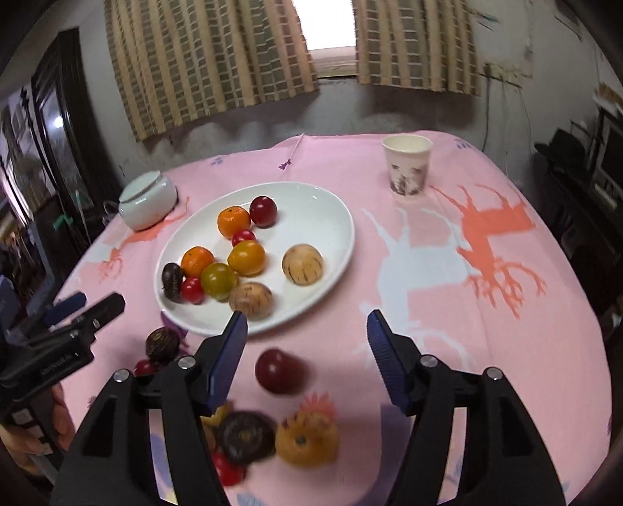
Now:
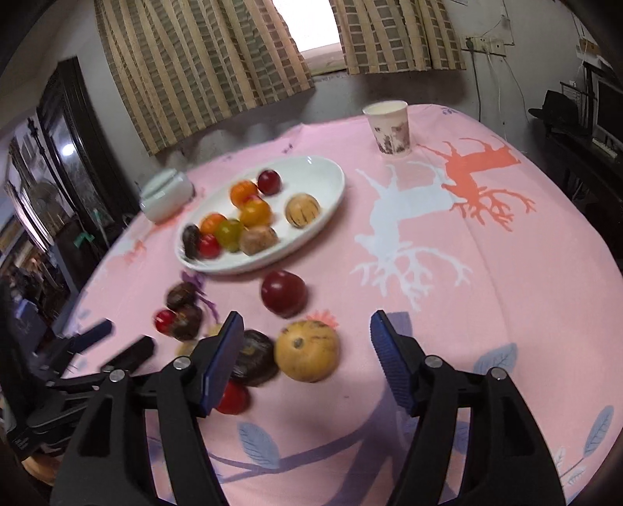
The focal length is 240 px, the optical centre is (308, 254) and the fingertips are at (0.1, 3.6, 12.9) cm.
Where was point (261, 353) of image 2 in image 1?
[257, 441]
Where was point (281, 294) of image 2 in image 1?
[278, 378]
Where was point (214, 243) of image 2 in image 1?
[198, 287]
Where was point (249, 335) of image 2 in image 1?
[247, 419]
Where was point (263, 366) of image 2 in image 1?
[260, 452]
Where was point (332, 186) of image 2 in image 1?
[339, 235]
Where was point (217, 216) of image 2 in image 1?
[203, 252]
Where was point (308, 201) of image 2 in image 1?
[312, 257]
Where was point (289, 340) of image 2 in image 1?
[289, 436]
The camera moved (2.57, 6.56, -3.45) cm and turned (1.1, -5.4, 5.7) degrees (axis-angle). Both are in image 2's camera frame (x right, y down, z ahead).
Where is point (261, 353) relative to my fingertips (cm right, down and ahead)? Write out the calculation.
Same point in image 1: (257, 441)
Lens distortion: too large to triangulate
Estimated depth: about 16.8 cm
Right of the camera: about -3.6 cm
Down from the camera: about 7.5 cm
Offset = (right, down, depth) - fingertips = (-3.6, 7.5, 16.8) - (0.1, 3.6, 12.9) = (-3.7, 3.9, 3.9) cm
Between the fingers? no
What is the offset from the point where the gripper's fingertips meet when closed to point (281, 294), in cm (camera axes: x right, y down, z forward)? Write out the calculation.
Same point in image 1: (278, 378)
Lens distortion: too large to triangulate
Estimated depth: about 19.4 cm
Right of the camera = (x - centre x) * depth / focal length = (281 - 308) * 19.4 / 240 = -2.2 cm
Down from the camera = (y - centre y) * depth / focal length = (294 - 254) * 19.4 / 240 = 3.2 cm
Offset = (right, down, depth) - fingertips = (-2.2, 3.2, 19.4) - (0.1, 3.6, 12.9) = (-2.3, -0.4, 6.5) cm
Between the fingers? no
